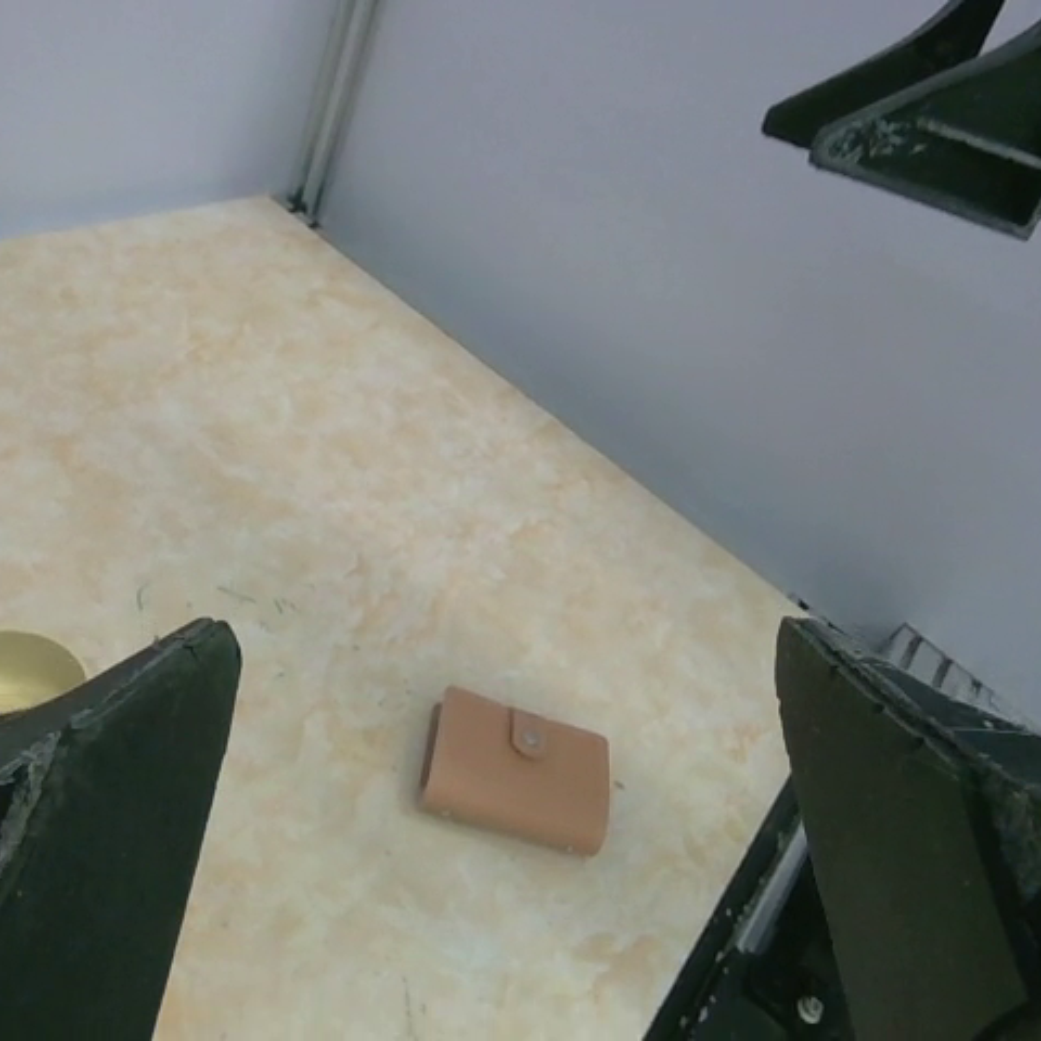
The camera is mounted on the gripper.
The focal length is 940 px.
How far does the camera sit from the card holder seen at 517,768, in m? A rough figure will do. roughly 0.52 m
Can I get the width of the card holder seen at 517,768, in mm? roughly 68 mm
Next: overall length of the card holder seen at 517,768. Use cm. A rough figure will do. roughly 11 cm
